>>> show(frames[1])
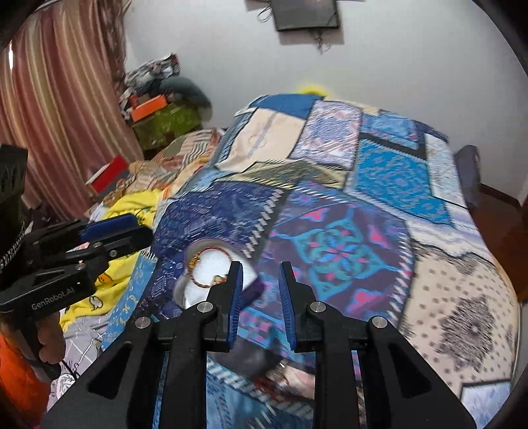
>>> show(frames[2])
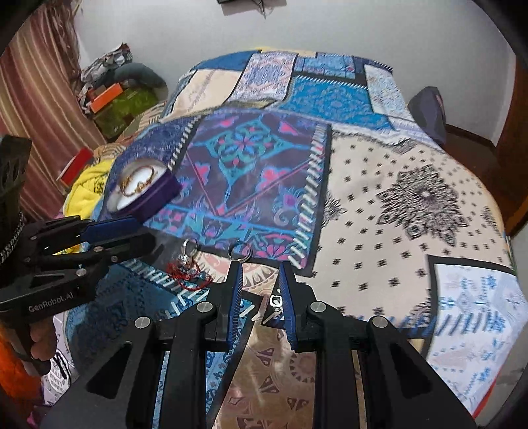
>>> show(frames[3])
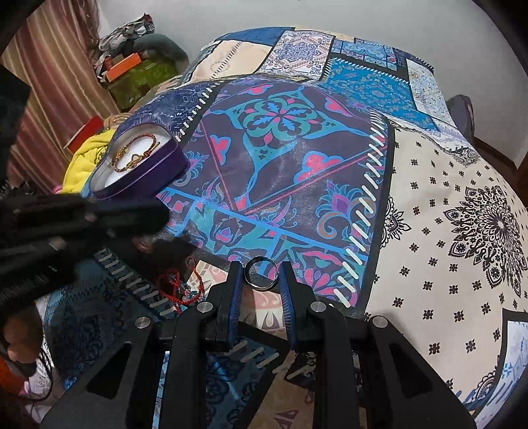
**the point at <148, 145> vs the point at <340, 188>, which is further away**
The farther one is the point at <148, 145>.

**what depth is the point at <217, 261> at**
Its depth is about 13.1 centimeters.

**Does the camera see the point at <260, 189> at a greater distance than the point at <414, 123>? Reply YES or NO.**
NO

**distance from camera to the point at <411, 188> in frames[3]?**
Roughly 12.5 centimeters from the viewpoint.

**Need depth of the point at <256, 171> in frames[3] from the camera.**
Roughly 16.0 centimeters from the viewpoint.

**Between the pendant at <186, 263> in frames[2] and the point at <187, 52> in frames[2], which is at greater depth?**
It would be the point at <187, 52> in frames[2].

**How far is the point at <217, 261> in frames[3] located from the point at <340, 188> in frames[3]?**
Best guess: 10.2 centimeters.

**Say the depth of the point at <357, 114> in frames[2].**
About 38.1 centimeters.

